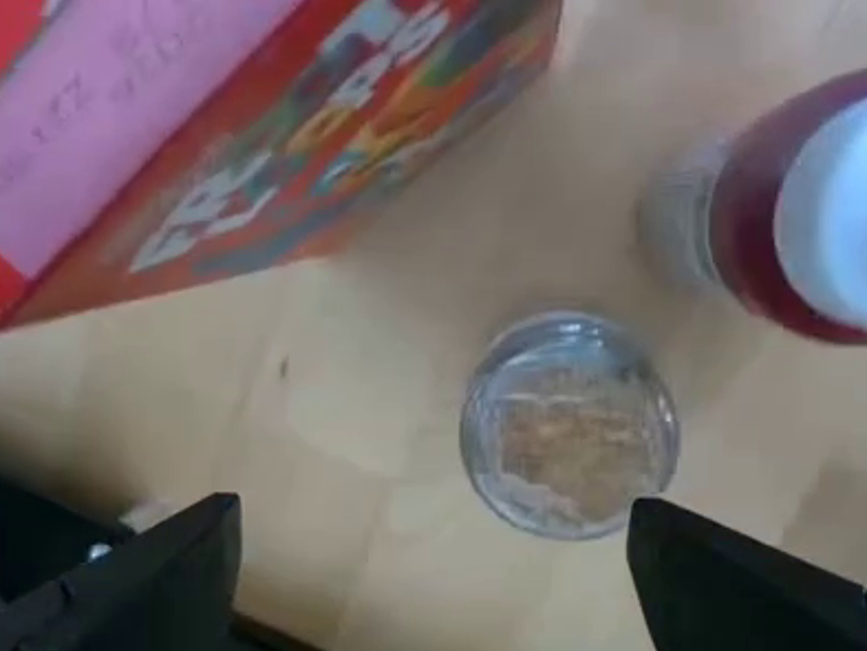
Q: In the wrist camera image, what side-to-side and up-down translation aligns the tool tip with the small jar?
A: Move 2.5cm right and 0.9cm up.
Q: Is the small jar still farther away than 3cm along the line the tool tip is pointing? Answer yes or no.
A: No.
